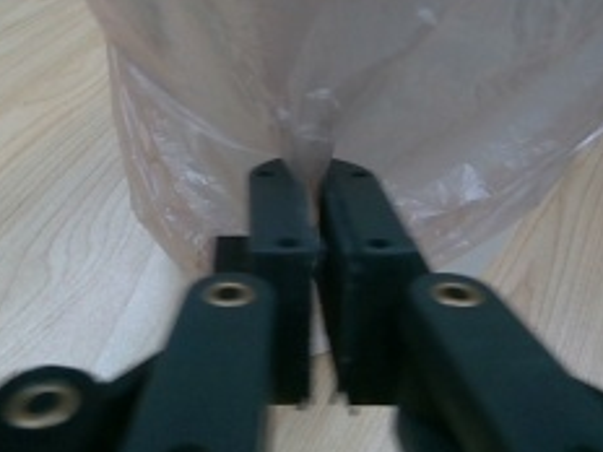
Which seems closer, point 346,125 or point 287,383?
point 287,383

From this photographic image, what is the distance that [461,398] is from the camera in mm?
62

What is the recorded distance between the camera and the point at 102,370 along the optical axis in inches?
7.34

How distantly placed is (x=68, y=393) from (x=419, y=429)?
0.045 m

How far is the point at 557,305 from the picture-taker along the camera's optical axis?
0.221m

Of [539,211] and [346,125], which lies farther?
[539,211]

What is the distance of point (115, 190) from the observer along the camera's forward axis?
232 mm

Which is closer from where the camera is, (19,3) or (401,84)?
(401,84)

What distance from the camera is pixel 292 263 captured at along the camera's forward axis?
0.083 meters

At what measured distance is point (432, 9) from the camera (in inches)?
4.19

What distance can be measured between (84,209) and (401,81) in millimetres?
156

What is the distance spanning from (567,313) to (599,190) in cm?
7.1

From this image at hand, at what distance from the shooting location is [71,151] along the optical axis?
0.243 m

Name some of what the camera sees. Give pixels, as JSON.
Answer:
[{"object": "thin clear plastic bag", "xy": [437, 32]}]

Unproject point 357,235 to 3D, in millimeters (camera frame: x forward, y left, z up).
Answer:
(87, -8, -1)

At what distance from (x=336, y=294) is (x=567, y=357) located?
0.155m

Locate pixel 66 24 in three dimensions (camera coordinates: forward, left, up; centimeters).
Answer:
(30.0, 13.1, 11.2)

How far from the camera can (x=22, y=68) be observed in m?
0.274
